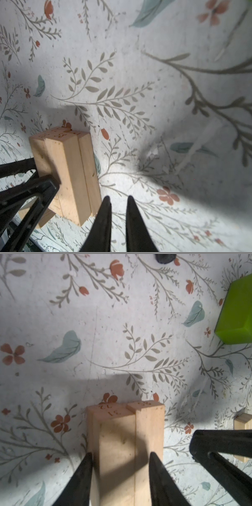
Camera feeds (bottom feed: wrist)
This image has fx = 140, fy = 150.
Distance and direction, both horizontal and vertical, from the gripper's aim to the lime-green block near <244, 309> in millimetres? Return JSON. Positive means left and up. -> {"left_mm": -126, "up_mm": 84}
